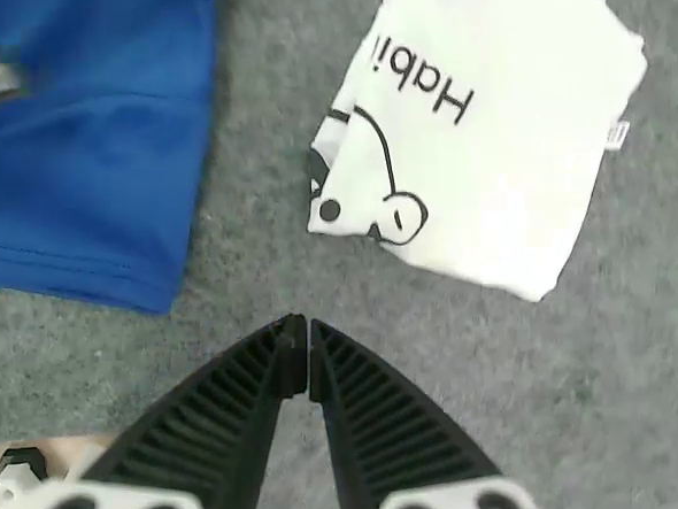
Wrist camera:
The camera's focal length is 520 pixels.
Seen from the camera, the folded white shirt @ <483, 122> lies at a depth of 0.261 meters.
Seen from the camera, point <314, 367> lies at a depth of 0.123 meters.
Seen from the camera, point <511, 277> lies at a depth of 0.272 meters.
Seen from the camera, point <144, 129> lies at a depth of 0.233 meters.
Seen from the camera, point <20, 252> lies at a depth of 0.227 meters.
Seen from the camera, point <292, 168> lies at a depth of 0.266 meters.
